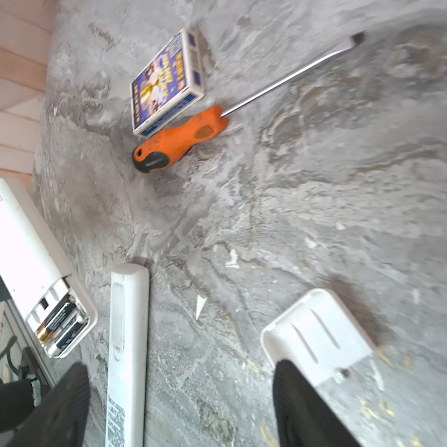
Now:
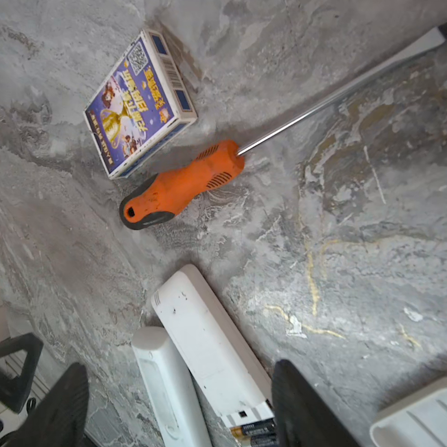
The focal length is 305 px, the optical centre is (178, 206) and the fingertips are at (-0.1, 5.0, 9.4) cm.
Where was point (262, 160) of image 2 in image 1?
[238, 125]
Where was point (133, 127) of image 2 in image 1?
[159, 94]
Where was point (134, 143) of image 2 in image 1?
[157, 105]
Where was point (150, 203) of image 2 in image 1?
[153, 144]
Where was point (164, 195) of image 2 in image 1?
[165, 139]
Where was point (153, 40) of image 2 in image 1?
[188, 37]
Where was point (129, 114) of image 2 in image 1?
[159, 84]
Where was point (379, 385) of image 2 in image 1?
[279, 306]
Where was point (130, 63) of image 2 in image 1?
[169, 49]
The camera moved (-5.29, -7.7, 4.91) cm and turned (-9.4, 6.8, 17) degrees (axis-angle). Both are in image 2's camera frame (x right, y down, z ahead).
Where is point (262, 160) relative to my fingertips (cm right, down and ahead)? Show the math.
Match in image 1: (238, 125)
Lens distortion: small
Corrected for the turn = (238, 125) rotated by (9.4, -6.8, -17) degrees = (169, 61)
Shift in y = 61 - 160 = -99 px
Pixels from centre = 61 - 206 = -145 px
Depth = (focal length * move down - pixels from centre * move ahead) / shift = (305 * (-7.7) - (-145) * 4.91) / (-99) = (-2348.5 - (-711.95)) / (-99) = -1636.55 / (-99) = 16.5 cm
Right of the camera ~ 4.6 cm
Down from the camera ~ -2.3 cm
Offset = (right, down, depth) - fingertips = (4.6, -2.3, 16.5) - (-0.1, 5.0, 9.4) = (4.7, -7.3, 7.1) cm
Would the fingertips close on that exact spot? no
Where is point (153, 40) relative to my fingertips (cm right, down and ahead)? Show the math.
Match in image 1: (188, 37)
Lens distortion: small
Corrected for the turn = (188, 37) rotated by (9.4, -6.8, -17) degrees = (87, -27)
Shift in y = -27 - 40 = -67 px
Pixels from centre = -27 - 206 = -233 px
Depth = (focal length * move down - pixels from centre * move ahead) / shift = (305 * (-7.7) - (-233) * 4.91) / (-67) = (-2348.5 - (-1144.03)) / (-67) = -1204.47 / (-67) = 18.0 cm
Right of the camera ~ -1.5 cm
Down from the camera ~ -9.1 cm
Offset = (right, down, depth) - fingertips = (-1.5, -9.1, 18.0) - (-0.1, 5.0, 9.4) = (-1.4, -14.1, 8.6) cm
Would the fingertips close on that exact spot? no
